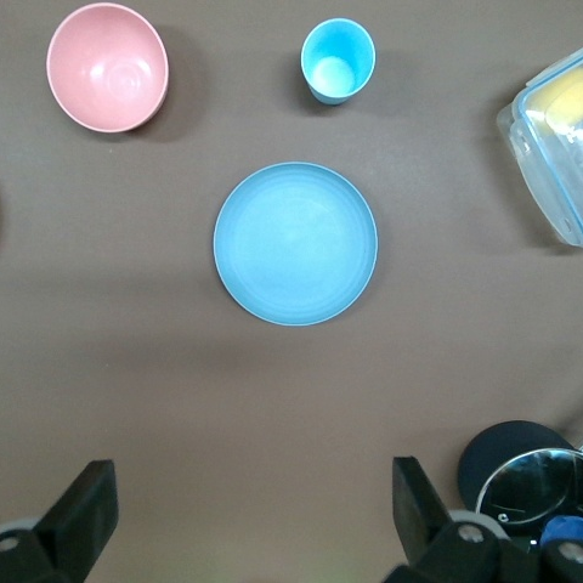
> How much reach is still needed along the approach axis to get level with the blue plate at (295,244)?
Roughly 432 millimeters.
> Give the horizontal offset in the image from the fingertips to the blue plate.
Should be 25 millimeters right.
